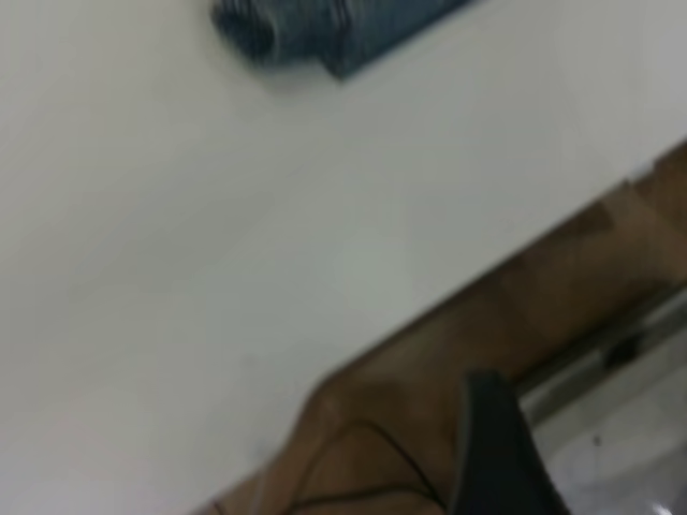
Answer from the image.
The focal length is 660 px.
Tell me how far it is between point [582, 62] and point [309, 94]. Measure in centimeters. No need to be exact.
About 19 cm.
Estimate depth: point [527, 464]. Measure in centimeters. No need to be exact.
It's roughly 9 cm from the lens.
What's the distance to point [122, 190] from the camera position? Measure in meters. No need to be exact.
0.43 m or so.
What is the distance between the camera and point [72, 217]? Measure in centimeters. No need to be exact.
42 cm.
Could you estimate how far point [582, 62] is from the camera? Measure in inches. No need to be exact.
I'd say 18 in.
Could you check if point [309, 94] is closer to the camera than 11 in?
No.
